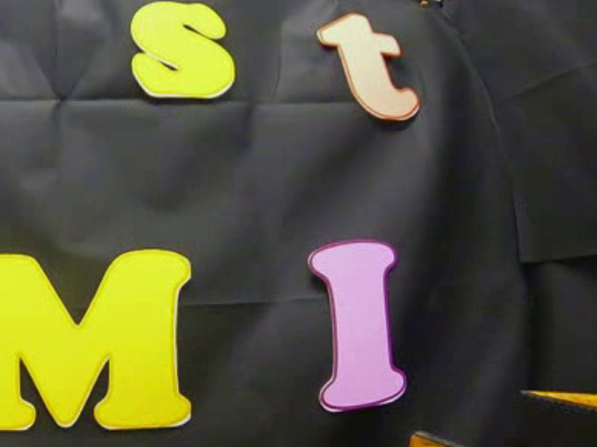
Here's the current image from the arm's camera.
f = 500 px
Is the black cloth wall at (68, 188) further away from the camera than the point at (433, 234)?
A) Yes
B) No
B)
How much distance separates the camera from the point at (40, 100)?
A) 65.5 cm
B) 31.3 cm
A)
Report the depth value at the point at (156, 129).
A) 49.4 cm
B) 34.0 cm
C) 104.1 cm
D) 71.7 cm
D)
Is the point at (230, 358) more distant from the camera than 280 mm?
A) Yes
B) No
A)
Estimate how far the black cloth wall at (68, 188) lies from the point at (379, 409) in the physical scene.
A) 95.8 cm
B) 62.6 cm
B)
